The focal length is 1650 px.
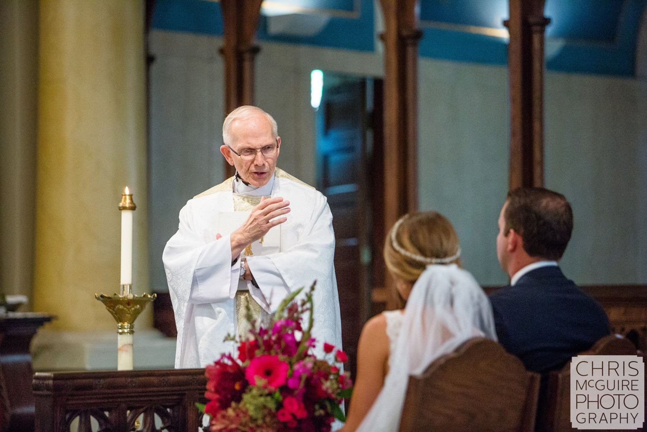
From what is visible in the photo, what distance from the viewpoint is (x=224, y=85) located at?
13322 millimetres

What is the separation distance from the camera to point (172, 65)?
49.2 feet

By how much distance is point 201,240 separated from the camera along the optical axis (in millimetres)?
6278

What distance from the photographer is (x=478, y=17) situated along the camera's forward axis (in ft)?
58.4

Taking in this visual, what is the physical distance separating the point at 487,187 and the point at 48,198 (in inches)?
310

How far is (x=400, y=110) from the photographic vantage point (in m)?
11.4

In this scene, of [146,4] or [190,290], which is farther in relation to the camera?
[146,4]

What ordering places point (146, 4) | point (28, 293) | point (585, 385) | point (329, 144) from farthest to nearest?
point (329, 144) > point (146, 4) > point (28, 293) > point (585, 385)

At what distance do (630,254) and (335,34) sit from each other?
15.3 ft

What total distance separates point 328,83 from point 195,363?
1150 centimetres

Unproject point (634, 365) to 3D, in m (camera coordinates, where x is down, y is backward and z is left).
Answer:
(0.37, -4.09, -0.77)

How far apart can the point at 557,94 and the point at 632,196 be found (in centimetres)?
150

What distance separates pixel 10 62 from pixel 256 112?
20.3 feet

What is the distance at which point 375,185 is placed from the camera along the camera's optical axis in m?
17.1

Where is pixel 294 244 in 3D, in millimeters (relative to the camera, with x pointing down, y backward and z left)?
(111, -6406, 113)

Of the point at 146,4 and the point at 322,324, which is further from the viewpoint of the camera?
the point at 146,4

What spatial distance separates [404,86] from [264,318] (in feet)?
17.9

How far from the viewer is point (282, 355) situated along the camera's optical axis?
3848 millimetres

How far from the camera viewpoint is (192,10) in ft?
49.8

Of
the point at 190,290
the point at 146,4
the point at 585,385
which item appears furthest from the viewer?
the point at 146,4

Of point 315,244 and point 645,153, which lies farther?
point 645,153

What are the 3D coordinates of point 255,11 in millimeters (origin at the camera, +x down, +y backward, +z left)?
(-1573, -12695, 522)

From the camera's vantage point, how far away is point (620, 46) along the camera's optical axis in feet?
61.0
